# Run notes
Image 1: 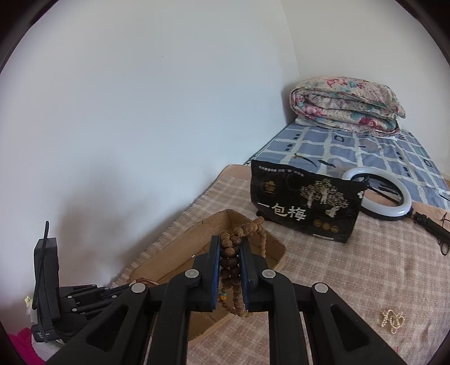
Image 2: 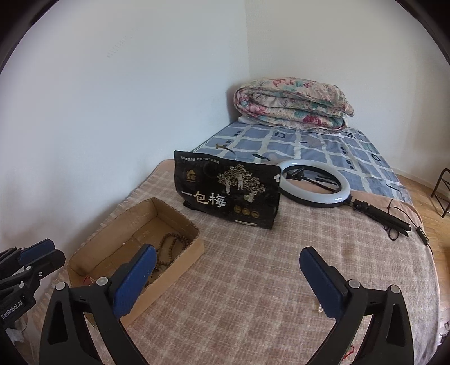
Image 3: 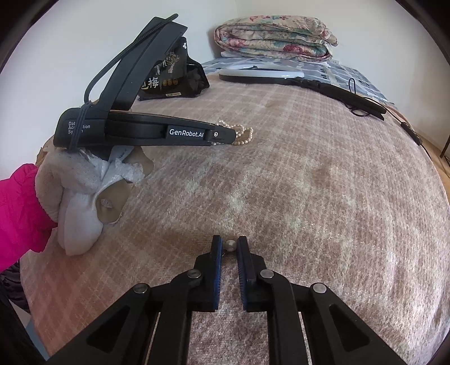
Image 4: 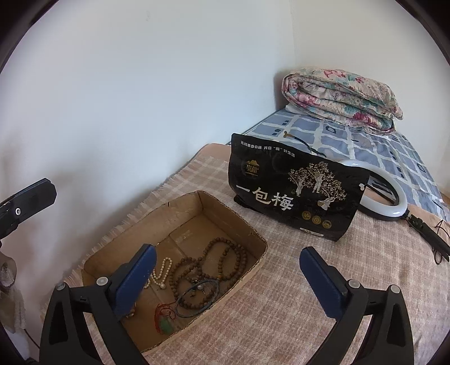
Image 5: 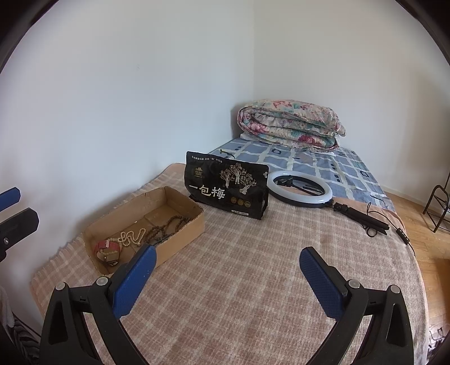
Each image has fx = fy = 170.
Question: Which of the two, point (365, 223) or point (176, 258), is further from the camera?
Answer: point (365, 223)

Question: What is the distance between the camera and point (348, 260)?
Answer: 0.309 m

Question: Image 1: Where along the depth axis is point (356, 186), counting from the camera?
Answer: 0.228 m

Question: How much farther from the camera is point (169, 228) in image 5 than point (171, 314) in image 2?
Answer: 0.172 m

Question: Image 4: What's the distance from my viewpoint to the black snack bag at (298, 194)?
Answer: 0.265 m

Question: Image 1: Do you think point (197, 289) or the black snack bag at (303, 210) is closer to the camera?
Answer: point (197, 289)

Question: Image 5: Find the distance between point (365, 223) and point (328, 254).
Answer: 0.209 m

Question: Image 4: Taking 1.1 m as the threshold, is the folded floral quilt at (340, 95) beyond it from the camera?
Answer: no

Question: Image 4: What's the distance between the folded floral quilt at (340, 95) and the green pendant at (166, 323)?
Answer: 1.115 m

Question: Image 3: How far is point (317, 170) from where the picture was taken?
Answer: 0.156 m

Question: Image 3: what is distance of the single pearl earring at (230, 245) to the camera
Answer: 0.120 m

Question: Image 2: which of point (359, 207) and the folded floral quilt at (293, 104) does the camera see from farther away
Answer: the folded floral quilt at (293, 104)

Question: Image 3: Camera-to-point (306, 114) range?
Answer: 0.234 m

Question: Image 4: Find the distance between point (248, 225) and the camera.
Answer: 0.234 m

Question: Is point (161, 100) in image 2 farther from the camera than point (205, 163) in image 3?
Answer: yes

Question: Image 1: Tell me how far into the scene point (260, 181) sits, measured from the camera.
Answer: 0.360 m

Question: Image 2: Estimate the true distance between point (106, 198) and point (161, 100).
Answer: 0.375 m

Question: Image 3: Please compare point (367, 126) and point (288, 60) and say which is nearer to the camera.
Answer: point (367, 126)

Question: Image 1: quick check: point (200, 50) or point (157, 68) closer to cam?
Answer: point (157, 68)

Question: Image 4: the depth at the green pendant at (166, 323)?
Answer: 0.183 m

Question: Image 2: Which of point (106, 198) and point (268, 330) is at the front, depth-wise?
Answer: point (268, 330)

